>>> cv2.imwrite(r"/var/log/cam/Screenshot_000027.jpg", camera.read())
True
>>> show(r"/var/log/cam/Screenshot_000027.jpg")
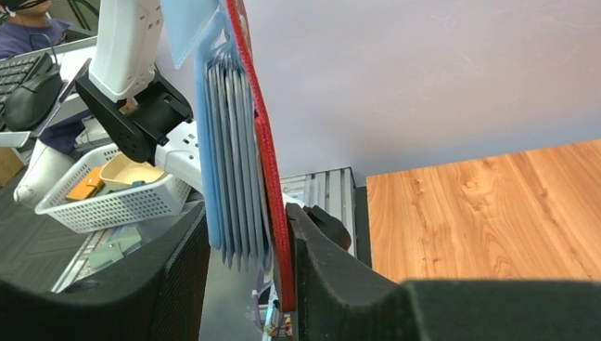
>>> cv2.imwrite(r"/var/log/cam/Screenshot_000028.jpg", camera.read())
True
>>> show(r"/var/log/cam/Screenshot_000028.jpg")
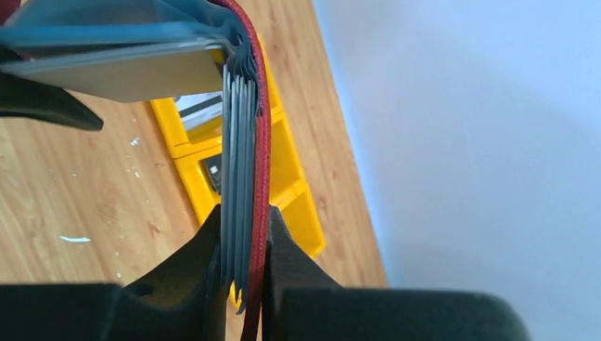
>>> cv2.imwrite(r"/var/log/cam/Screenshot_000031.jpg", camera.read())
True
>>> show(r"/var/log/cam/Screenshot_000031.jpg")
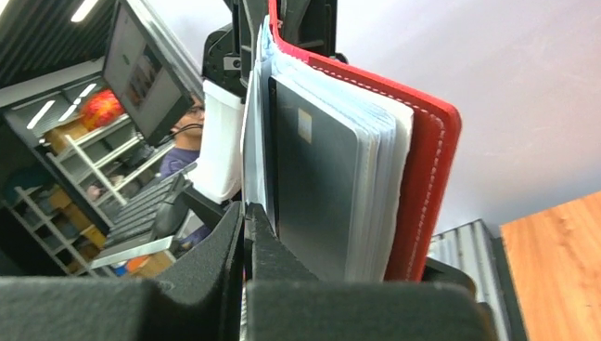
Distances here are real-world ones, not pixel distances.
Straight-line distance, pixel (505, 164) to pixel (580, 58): 18.9 cm.
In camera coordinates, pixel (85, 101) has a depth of 441.0 cm.
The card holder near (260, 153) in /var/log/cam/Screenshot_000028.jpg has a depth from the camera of 9.5 cm.
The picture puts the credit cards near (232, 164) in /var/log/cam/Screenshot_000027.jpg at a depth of 11.6 cm.
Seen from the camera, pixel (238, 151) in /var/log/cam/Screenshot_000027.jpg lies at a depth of 11.5 cm.
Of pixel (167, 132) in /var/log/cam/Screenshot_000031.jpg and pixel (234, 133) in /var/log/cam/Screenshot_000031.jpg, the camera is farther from pixel (167, 132) in /var/log/cam/Screenshot_000031.jpg.
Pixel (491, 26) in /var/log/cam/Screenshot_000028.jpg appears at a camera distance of 66.8 cm.
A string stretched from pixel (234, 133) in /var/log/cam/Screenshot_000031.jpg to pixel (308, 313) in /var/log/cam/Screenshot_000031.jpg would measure 42.1 cm.
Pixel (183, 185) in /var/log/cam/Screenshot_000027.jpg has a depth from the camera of 81.1 cm.
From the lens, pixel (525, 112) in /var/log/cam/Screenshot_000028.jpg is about 69.8 cm away.
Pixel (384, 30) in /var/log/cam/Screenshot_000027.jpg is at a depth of 64.5 cm.
